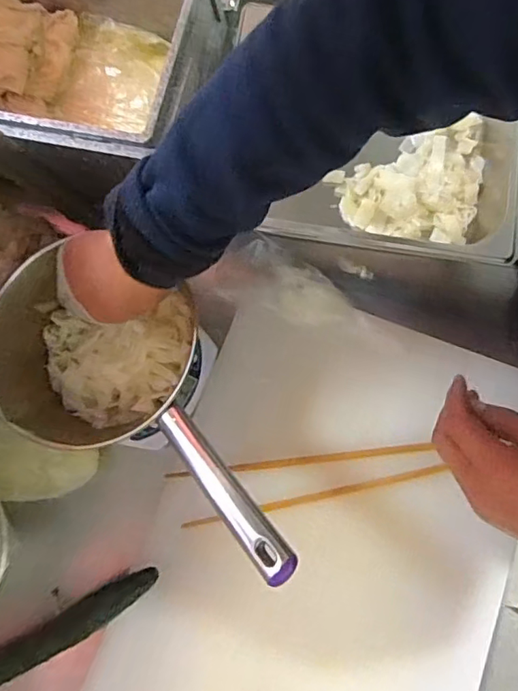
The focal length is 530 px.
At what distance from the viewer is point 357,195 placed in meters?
0.600

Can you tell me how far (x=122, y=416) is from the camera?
21.50 inches

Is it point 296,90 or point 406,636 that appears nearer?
point 296,90

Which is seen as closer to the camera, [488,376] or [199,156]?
[199,156]

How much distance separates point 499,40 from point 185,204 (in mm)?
204

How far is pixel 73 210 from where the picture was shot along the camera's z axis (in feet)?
1.972

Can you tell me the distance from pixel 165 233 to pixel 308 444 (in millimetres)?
306

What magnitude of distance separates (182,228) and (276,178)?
0.072 metres

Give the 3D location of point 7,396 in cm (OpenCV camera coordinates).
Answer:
(-21.9, 3.6, 51.3)

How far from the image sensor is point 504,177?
557mm

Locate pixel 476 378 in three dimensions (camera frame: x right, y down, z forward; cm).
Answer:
(23.6, 2.9, 54.9)

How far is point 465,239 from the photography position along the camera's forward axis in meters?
0.574

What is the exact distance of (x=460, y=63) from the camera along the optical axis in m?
0.238

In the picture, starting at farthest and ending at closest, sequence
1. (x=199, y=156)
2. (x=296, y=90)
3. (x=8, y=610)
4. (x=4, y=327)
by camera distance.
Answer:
1. (x=8, y=610)
2. (x=4, y=327)
3. (x=199, y=156)
4. (x=296, y=90)

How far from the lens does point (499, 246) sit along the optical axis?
48.8cm

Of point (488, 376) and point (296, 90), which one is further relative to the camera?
point (488, 376)

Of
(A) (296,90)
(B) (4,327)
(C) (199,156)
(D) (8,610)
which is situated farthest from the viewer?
(D) (8,610)

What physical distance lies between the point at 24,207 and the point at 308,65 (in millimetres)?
483

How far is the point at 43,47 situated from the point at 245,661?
0.678m

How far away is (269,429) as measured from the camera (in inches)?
22.58

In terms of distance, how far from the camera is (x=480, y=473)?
13.82 inches

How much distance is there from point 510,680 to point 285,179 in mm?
1361

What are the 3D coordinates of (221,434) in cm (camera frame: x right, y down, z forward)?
(-3.2, 8.2, 56.7)
